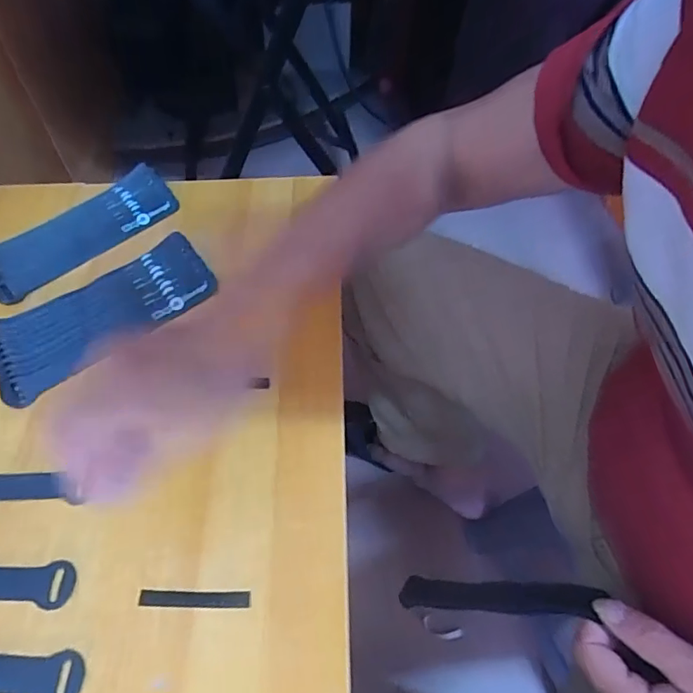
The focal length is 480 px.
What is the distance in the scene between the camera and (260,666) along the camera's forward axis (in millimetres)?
298

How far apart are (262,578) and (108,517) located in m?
0.118

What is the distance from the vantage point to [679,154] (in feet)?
0.767

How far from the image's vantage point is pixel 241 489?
1.170 feet

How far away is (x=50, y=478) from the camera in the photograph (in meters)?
0.350

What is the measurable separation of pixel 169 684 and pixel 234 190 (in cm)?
43.8

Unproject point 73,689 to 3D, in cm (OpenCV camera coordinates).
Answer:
(-16.3, 20.1, 28.7)

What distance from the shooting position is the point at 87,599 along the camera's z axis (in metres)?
0.311

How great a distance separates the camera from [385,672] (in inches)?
28.41

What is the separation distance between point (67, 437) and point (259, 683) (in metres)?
0.222

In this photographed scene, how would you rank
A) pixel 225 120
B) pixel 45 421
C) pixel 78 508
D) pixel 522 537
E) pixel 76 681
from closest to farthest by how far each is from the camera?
1. pixel 76 681
2. pixel 78 508
3. pixel 45 421
4. pixel 522 537
5. pixel 225 120

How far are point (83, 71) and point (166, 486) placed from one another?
4.605 ft

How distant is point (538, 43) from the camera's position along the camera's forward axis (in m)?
1.003

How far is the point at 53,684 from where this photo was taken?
0.943 ft

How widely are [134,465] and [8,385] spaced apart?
138mm

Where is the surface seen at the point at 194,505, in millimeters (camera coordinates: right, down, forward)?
(-111, 113, 347)

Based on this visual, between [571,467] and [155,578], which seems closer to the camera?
[155,578]

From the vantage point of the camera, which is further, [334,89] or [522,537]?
[334,89]

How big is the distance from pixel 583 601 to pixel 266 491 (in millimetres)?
222

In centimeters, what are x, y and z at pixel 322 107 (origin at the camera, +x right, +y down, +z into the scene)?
(-7.7, -72.9, 142.8)

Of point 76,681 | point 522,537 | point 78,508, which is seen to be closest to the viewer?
point 76,681

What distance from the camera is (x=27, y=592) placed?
0.311 m
